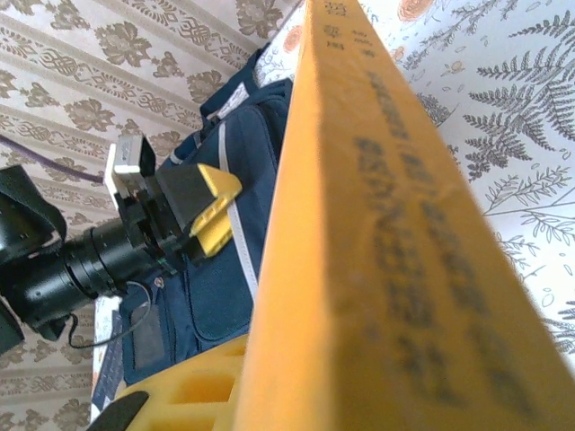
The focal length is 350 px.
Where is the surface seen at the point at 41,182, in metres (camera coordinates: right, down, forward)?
(-0.466, -0.061, 0.651)

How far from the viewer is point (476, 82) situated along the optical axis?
0.27 m

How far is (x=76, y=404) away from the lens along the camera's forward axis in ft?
2.50

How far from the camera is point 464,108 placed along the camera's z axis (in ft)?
0.89

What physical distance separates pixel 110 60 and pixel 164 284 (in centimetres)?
33.5

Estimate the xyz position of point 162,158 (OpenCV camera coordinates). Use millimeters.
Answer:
(-248, -110, 677)

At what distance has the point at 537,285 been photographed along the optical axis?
213 millimetres

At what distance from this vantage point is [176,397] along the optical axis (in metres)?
0.06

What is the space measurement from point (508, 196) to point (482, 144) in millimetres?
45

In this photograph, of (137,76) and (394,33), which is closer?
(394,33)

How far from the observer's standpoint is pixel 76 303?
28.3cm

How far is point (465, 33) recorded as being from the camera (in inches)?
11.17

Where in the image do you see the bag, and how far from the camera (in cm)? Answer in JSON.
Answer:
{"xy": [225, 269], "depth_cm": 34.8}

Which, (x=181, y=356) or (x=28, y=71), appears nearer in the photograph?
(x=181, y=356)

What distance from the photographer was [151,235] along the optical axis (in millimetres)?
278

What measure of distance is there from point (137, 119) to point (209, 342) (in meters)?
0.42

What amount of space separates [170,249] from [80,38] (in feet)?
1.23

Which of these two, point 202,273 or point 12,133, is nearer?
point 202,273
